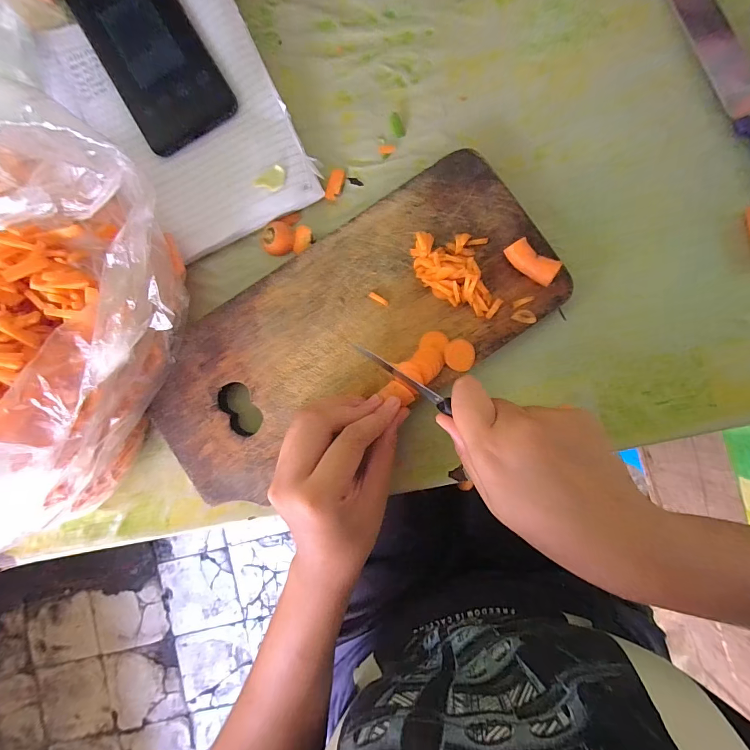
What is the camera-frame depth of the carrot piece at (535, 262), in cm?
25.1
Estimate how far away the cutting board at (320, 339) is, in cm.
25.8
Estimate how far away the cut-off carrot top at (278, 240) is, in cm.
27.8
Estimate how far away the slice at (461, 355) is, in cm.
25.5
